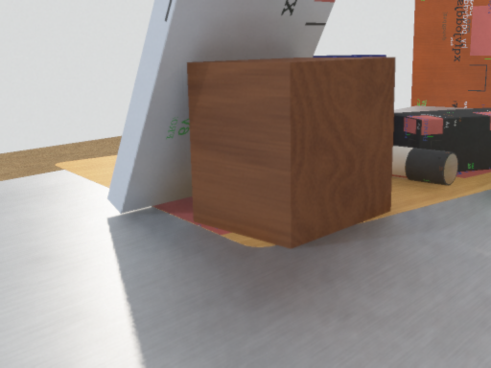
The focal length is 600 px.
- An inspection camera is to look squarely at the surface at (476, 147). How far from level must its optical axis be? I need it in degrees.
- about 0 degrees
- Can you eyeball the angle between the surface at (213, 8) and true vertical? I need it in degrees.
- about 27 degrees
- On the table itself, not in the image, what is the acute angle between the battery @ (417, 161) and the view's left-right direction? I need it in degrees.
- about 43 degrees
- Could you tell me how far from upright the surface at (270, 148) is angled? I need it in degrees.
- about 0 degrees
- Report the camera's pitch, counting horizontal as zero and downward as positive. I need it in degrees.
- about 13 degrees
